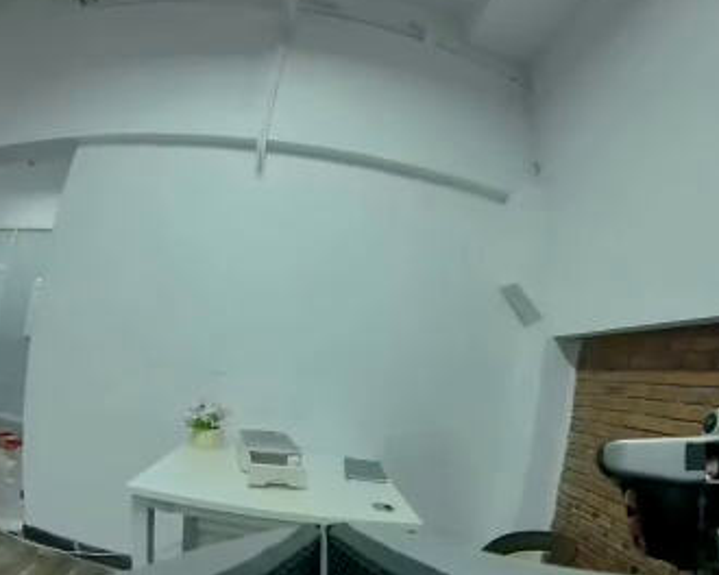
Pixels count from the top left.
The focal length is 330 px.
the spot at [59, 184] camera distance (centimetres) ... 275
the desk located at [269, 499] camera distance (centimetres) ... 73
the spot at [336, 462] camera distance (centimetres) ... 119
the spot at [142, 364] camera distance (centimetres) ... 124
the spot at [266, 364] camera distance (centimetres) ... 134
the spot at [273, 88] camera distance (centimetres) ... 159
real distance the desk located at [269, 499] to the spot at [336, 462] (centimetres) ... 50
